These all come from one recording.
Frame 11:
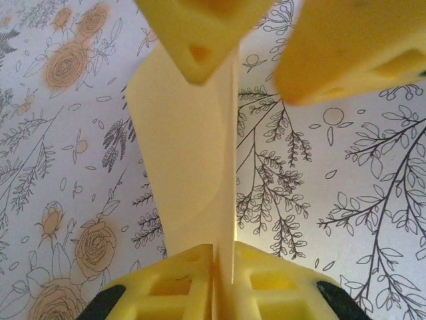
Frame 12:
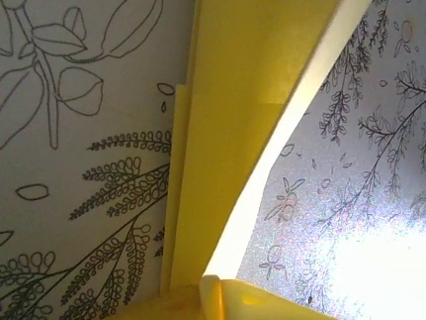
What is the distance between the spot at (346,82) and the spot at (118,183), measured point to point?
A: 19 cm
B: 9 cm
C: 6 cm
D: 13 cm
B: 9 cm
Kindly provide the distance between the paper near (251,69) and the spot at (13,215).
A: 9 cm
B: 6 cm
B: 6 cm
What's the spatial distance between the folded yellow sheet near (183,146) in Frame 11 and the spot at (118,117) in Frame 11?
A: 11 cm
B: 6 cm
B: 6 cm
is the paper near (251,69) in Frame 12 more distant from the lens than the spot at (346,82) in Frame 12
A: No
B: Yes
A: No
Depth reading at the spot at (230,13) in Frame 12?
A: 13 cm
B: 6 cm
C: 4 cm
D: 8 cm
D: 8 cm
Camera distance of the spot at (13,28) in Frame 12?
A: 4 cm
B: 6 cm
B: 6 cm
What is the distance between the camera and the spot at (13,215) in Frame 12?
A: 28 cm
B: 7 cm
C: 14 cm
B: 7 cm
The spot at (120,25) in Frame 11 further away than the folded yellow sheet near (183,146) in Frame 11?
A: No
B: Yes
B: Yes
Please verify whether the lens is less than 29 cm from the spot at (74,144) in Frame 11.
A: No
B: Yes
B: Yes
